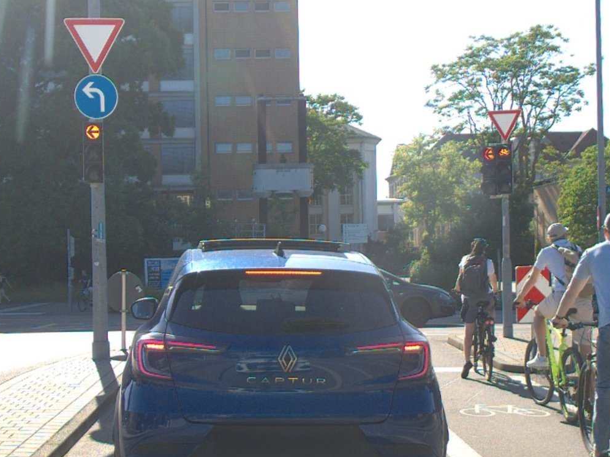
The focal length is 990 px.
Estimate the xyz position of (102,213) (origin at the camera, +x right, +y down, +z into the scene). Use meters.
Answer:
(-11.16, -0.80, 54.20)

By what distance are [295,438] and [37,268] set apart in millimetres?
53594

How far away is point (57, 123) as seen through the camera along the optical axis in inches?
1990

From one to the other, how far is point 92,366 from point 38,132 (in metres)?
39.4

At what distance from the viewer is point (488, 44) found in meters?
67.0

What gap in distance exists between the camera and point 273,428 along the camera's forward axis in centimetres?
484

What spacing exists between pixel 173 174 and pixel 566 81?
3110cm

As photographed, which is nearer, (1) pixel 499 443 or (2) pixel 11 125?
(1) pixel 499 443

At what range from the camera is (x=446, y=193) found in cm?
7644

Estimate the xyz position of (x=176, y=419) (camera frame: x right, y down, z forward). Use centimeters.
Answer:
(-63, 89, 479)

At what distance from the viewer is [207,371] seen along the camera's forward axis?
4852mm

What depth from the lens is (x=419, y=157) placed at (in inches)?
3138

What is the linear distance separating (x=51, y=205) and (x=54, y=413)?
43.0 metres

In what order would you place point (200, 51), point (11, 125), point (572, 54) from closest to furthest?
point (11, 125), point (572, 54), point (200, 51)

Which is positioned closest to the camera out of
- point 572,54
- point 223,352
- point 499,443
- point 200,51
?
point 223,352

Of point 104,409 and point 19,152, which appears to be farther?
point 19,152

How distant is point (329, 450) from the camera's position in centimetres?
502

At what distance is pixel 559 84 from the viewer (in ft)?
231

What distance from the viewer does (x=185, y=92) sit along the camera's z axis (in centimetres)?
7977

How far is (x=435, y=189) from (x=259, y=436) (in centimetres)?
7274

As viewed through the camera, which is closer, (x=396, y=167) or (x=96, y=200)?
(x=96, y=200)

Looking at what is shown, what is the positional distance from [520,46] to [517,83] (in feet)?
12.2

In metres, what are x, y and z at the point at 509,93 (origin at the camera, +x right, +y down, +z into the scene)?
(13.70, -8.60, 66.87)
